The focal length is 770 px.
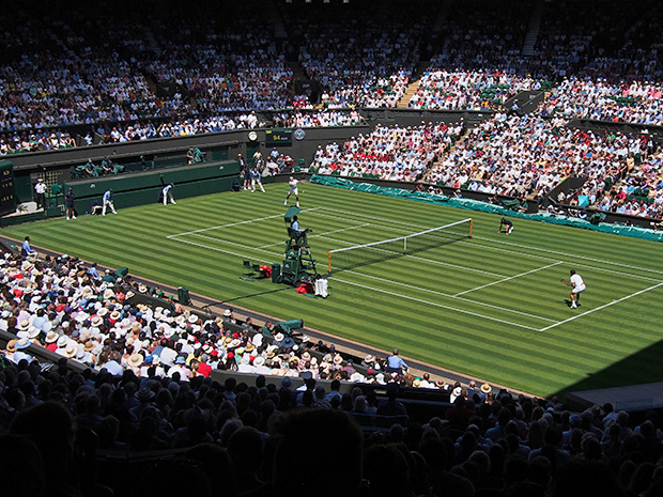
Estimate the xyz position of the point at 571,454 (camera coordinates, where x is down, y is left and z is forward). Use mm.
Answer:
(2456, -2857, 9172)

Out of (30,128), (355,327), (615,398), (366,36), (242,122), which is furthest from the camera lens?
(366,36)

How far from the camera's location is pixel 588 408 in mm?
14146

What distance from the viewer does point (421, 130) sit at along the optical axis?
5589 centimetres

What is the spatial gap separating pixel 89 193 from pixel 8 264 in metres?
17.3

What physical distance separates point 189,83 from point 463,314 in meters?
37.7

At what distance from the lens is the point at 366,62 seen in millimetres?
64758

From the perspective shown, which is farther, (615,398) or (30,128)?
(30,128)

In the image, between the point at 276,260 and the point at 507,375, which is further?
the point at 276,260

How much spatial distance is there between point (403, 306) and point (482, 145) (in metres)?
26.8

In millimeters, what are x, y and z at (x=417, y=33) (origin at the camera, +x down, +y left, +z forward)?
(-18806, -7532, 67396)

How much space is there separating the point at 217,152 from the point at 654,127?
1122 inches

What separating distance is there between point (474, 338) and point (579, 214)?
20.1 meters

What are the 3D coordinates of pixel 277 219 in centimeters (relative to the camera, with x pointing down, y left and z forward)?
(-158, 296, 4215)

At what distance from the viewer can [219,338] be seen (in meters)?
19.7

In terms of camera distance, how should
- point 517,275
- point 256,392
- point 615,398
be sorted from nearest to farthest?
point 256,392 → point 615,398 → point 517,275

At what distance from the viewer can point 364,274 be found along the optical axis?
31.9 meters

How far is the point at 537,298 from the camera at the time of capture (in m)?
28.7

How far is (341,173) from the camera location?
53096mm

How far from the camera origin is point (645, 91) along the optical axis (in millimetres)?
51277

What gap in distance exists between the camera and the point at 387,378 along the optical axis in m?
18.1

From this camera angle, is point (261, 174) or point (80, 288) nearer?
point (80, 288)

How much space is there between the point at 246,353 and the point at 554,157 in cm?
3354
